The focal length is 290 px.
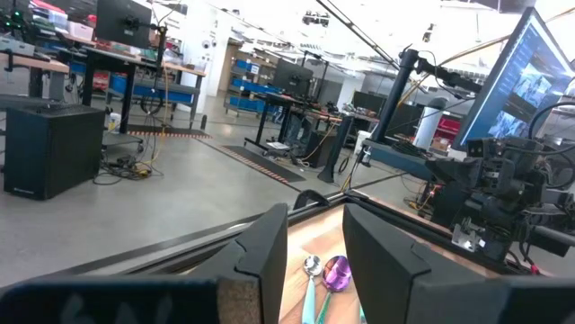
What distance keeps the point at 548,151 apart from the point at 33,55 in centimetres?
294.8

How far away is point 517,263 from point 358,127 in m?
3.91

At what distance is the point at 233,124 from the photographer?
20.674 feet

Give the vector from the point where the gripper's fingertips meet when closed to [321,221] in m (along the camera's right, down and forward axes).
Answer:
(0.059, 0.107, 0.537)

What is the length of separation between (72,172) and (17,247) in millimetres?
806

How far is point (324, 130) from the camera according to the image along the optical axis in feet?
16.22

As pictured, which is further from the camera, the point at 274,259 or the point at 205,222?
the point at 205,222

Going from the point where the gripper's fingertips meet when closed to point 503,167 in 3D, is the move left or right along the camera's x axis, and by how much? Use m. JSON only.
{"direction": "right", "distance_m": 0.364}

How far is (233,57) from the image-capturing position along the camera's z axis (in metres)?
6.31

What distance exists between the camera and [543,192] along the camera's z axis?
0.59 metres

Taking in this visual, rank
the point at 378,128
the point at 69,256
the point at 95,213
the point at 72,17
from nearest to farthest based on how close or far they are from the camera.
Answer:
the point at 378,128, the point at 69,256, the point at 95,213, the point at 72,17

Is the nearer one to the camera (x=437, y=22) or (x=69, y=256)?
(x=69, y=256)

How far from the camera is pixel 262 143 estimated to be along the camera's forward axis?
5.23 m

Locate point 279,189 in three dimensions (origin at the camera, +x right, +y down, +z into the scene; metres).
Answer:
(-0.122, 0.291, 3.496)

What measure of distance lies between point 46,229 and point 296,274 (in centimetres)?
199.2

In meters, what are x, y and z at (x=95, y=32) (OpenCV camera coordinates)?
(-1.702, -1.156, 2.521)

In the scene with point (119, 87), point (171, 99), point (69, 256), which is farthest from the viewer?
point (171, 99)

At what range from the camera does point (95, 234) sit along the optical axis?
1829 mm

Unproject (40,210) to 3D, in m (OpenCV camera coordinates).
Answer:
(-1.655, 0.299, 1.913)

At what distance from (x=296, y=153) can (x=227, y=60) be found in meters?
2.85

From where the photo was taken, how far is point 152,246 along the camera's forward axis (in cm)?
186.7

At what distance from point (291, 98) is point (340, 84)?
4.941 ft

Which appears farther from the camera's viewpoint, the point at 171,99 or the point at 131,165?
the point at 171,99

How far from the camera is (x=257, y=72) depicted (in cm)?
607.7

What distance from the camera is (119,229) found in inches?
76.16

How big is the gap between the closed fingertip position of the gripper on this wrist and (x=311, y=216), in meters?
0.55

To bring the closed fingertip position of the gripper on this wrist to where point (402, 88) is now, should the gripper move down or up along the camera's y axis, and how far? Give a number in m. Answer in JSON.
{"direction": "up", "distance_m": 0.313}
